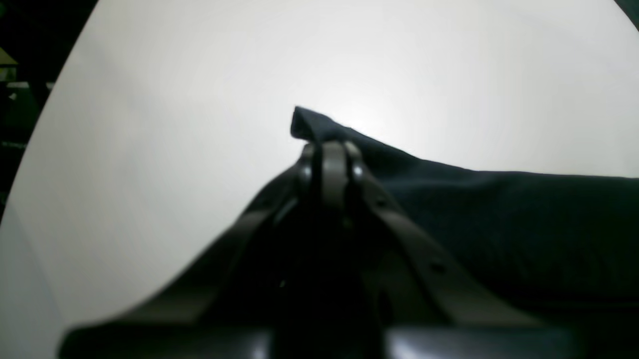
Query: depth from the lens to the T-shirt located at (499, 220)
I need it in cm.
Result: It's about 18.9 cm away.
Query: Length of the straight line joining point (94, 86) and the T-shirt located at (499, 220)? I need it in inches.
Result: About 13.9 in, straight-line.
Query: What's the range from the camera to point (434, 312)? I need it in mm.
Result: Its depth is about 53 mm.
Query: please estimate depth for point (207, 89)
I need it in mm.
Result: 236 mm.
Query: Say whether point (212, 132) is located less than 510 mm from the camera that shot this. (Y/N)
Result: Y
